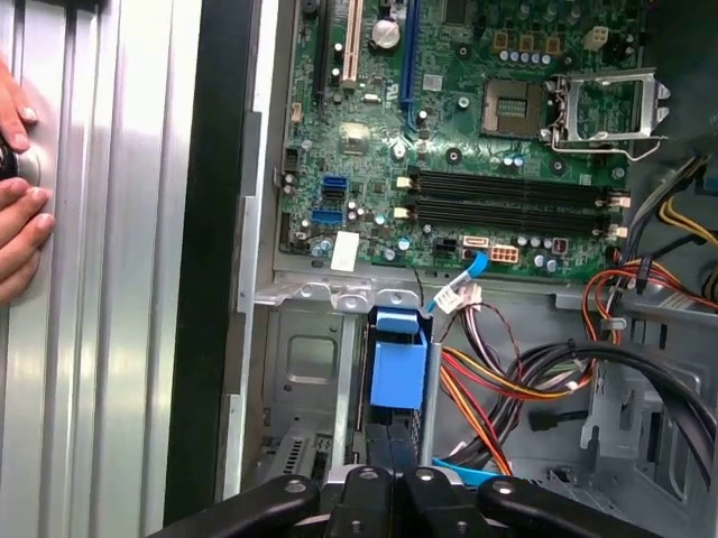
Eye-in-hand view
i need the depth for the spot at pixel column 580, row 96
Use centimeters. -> About 31.3 centimeters
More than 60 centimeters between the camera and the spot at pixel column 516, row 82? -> No
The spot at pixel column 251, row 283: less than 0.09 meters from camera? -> No
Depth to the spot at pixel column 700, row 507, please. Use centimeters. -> About 22.5 centimeters
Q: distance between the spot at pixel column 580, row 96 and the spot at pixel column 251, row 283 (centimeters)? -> About 27.8 centimeters
